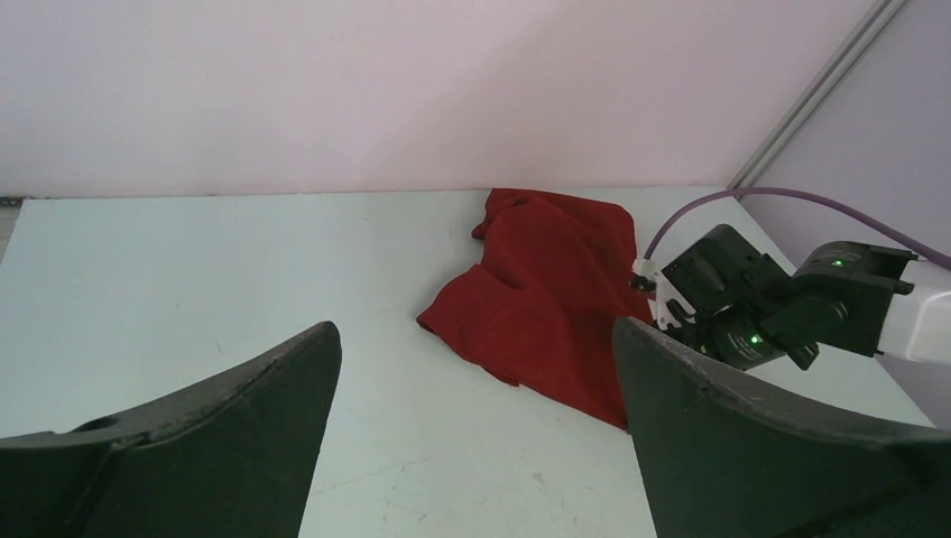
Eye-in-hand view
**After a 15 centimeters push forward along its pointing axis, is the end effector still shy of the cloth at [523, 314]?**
Yes.

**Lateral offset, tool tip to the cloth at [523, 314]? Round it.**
Right by 0.06 meters.

